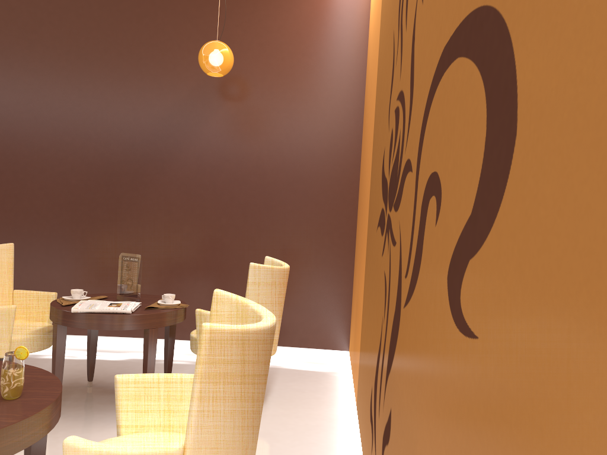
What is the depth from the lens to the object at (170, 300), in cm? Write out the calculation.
Edges: (157, 302), (180, 302)
True size across the line of sight ≈ 16.2 cm
Apparent size = 180 - 157 = 23 px
Focal length ≈ 530 px
Distance = focal length · true size / apparent size = 530 · 16.2 / 23 = 373.3 cm
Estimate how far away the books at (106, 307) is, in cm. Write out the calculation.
Edges: (73, 306), (138, 307)
True size across the line of sight ≈ 41.1 cm
Apparent size = √((138 - 73)² + (307 - 306)²) = 65 px
Distance = focal length · true size / apparent size = 530 · 41.1 / 65 = 335.1 cm
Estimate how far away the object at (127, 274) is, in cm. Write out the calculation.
Edges: (130, 253), (128, 300)
True size across the line of sight ≈ 32.2 cm
Apparent size = √((130 - 128)² + (300 - 253)²) = 47 px
Distance = focal length · true size / apparent size = 530 · 32.2 / 47 = 363.1 cm
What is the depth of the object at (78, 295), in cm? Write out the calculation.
Edges: (61, 298), (90, 296)
True size across the line of sight ≈ 19.1 cm
Apparent size = √((90 - 61)² + (298 - 296)²) = 29 px
Distance = focal length · true size / apparent size = 530 · 19.1 / 29 = 349.1 cm
